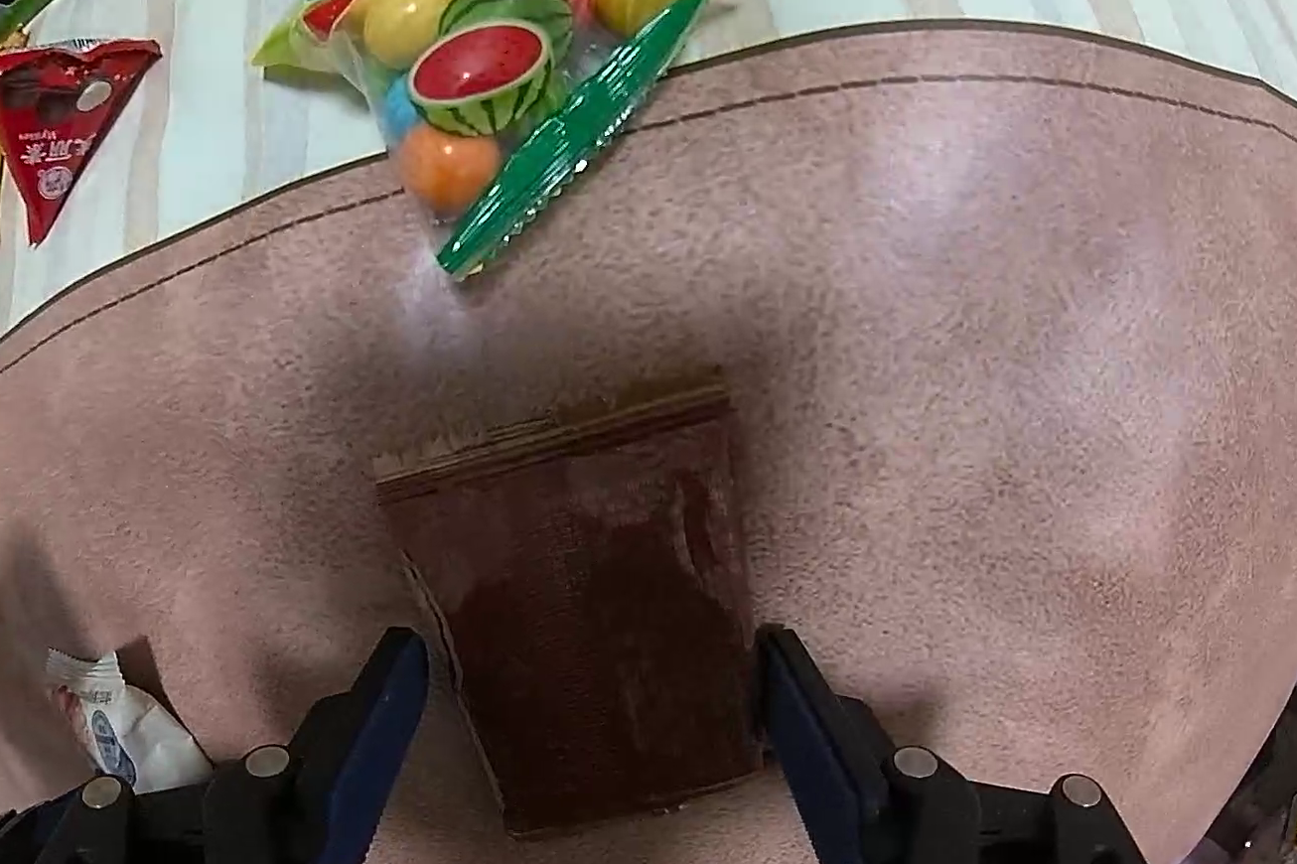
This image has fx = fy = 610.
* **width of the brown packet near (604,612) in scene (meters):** 0.06
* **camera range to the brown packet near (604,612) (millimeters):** 111
